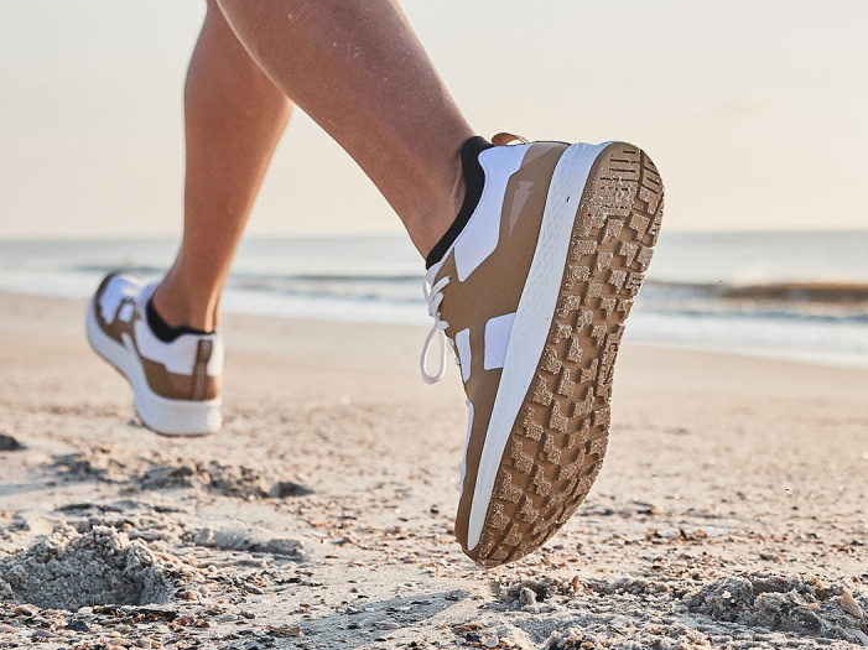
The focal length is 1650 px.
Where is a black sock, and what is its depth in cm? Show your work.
Pixel: (469, 195)
Opposite edges: (429, 269), (483, 139)
Size in pixels = sqrt((483 - 429)**2 + (269 - 139)**2) = 141 px
True size ~ 9.1 cm
Distance from the camera = focal length * true size / size in pixels = 1650 * 9.1 / 141 = 106.5 cm
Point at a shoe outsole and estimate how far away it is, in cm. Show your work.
Pixel: (577, 362)
Opposite edges: (514, 559), (640, 150)
Size in pixels = sqrt((640 - 514)**2 + (559 - 150)**2) = 428 px
True size ~ 27.4 cm
Distance from the camera = focal length * true size / size in pixels = 1650 * 27.4 / 428 = 105.6 cm
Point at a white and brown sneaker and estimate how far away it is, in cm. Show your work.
Pixel: (540, 329)
Opposite edges: (499, 563), (570, 147)
Size in pixels = sqrt((570 - 499)**2 + (563 - 147)**2) = 422 px
True size ~ 27.1 cm
Distance from the camera = focal length * true size / size in pixels = 1650 * 27.1 / 422 = 106.0 cm
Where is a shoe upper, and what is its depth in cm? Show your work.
Pixel: (487, 287)
Opposite edges: (457, 536), (516, 146)
Size in pixels = sqrt((516 - 457)**2 + (536 - 146)**2) = 394 px
True size ~ 25.7 cm
Distance from the camera = focal length * true size / size in pixels = 1650 * 25.7 / 394 = 107.6 cm
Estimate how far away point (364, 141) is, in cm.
108.9
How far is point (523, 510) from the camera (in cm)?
106.6
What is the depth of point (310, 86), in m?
1.101
